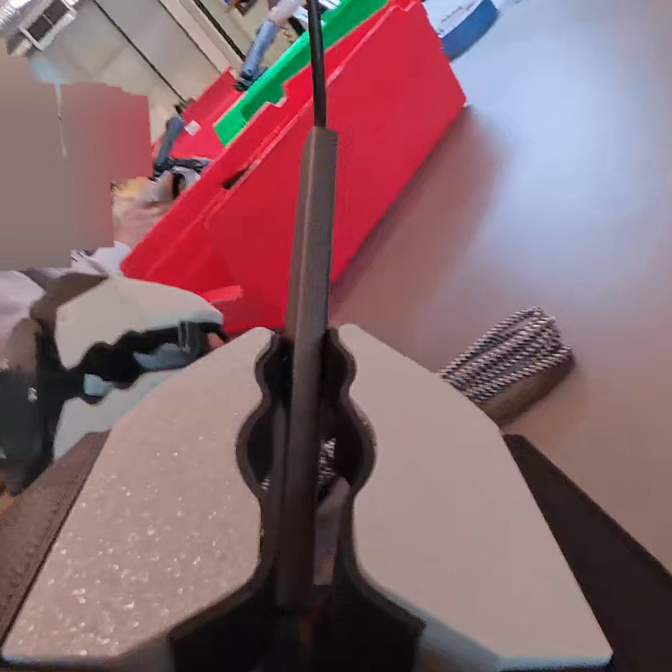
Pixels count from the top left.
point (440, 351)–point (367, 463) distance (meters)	0.22
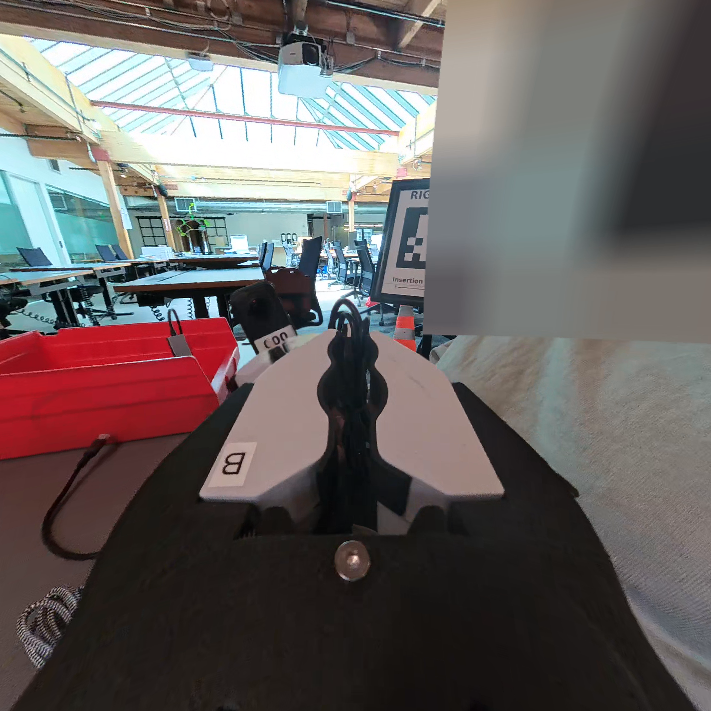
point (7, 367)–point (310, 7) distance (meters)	4.48
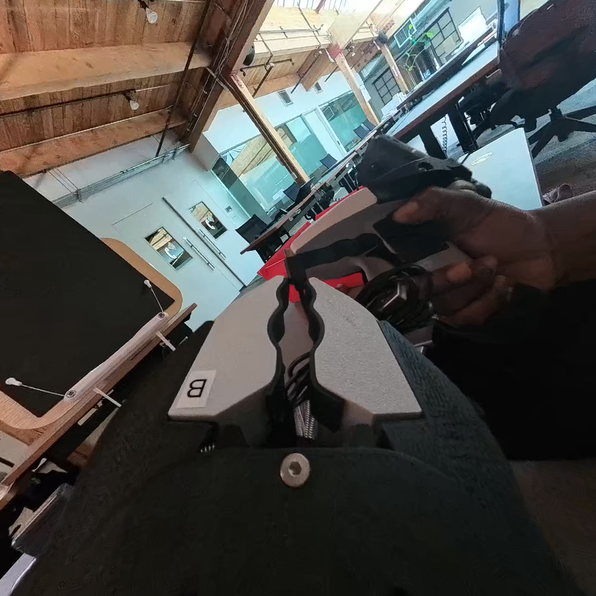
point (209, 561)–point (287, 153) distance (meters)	5.28
